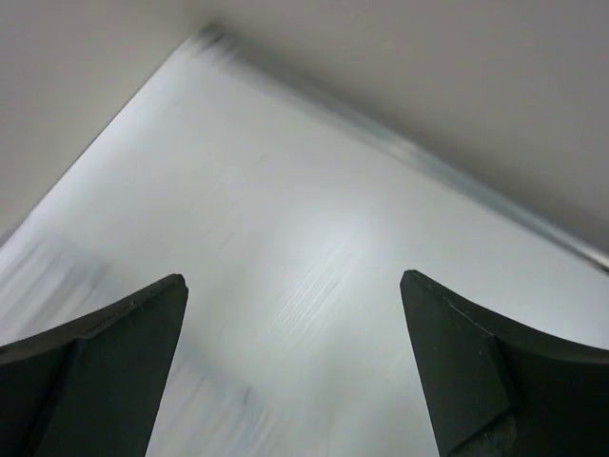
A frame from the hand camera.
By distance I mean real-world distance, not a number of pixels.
distance from the spot at pixel <67, 124> to the spot at pixel <144, 26> is roughly 15.9 cm
The spot at pixel <153, 291> and the spot at pixel <587, 314> sit about 45.5 cm from each other.
As far as I can tell, the spot at pixel <144, 26> is 47.6 cm from the camera.
Seen from the camera, the spot at pixel <67, 124> lies at a depth of 47.5 cm.
Ranking the spot at pixel <421, 192> and the spot at pixel <153, 291> by depth, the farther comes out as the spot at pixel <421, 192>.
The estimated depth of the spot at pixel <461, 206> from the camera is 44.4 cm.
Of the pair the spot at pixel <445, 416> and the spot at pixel <587, 314>, the one farther out is the spot at pixel <587, 314>.
